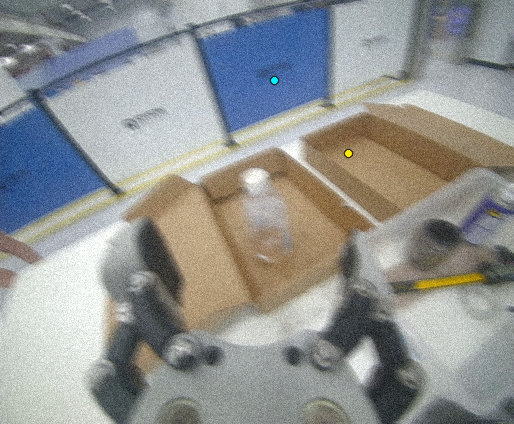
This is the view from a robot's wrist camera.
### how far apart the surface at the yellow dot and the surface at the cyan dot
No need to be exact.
approx. 220 centimetres

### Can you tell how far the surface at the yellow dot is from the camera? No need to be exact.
approx. 52 centimetres

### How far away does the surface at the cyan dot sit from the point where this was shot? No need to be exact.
approx. 218 centimetres

